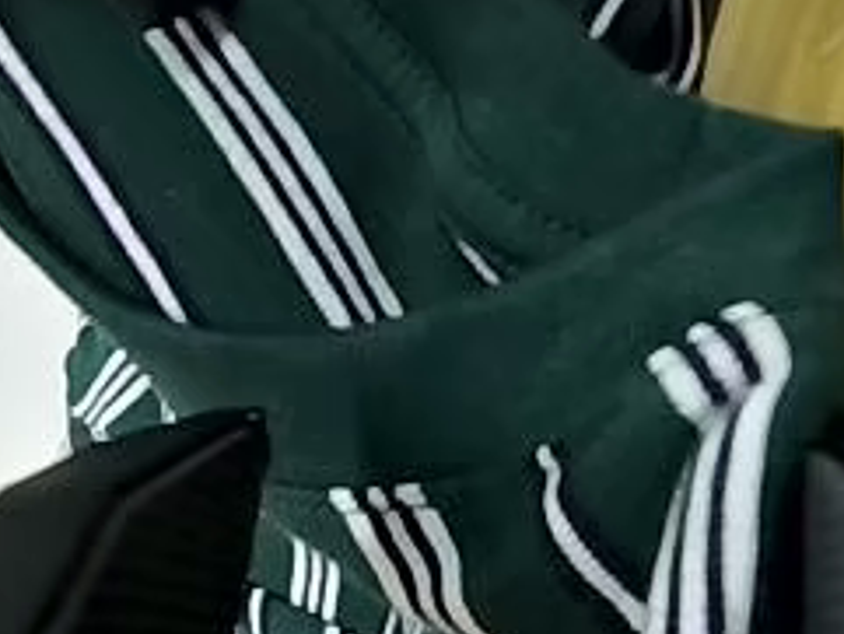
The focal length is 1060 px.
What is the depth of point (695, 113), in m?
0.107
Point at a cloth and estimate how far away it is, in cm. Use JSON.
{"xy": [537, 309], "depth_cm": 10.3}
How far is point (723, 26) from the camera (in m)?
0.145
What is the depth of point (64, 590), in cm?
6.5
